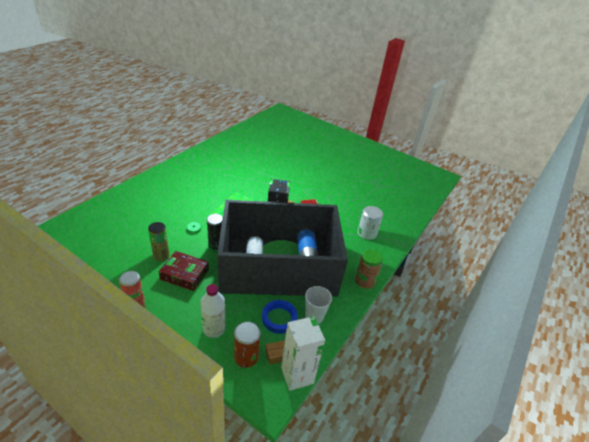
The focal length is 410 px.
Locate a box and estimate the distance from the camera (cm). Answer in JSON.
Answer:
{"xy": [302, 353], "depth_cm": 94.5}

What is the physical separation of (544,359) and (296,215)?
1594 millimetres

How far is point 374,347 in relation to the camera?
2009 mm

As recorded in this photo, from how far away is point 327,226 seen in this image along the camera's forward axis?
1.434 meters

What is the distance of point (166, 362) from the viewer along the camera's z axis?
1.634ft

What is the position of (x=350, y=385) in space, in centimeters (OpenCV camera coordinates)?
(25.4, 74.8, 184.7)

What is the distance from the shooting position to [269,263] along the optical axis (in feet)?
3.904

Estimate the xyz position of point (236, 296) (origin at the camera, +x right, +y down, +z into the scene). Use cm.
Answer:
(-17.9, 23.7, 126.5)

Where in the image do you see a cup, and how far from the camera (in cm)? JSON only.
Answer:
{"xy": [317, 299], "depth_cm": 122.8}

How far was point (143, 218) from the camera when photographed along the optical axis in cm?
149.1

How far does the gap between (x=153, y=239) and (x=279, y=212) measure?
0.417 metres

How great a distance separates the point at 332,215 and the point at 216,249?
0.413 metres

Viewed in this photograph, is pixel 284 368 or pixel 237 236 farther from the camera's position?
pixel 237 236

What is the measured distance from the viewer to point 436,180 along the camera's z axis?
6.174 ft

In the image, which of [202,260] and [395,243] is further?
[395,243]

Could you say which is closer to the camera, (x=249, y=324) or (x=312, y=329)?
(x=312, y=329)

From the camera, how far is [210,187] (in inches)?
65.90

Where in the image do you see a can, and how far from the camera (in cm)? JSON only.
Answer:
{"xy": [247, 344], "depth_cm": 101.3}

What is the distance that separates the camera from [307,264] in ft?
3.936

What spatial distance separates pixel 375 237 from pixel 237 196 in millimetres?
558
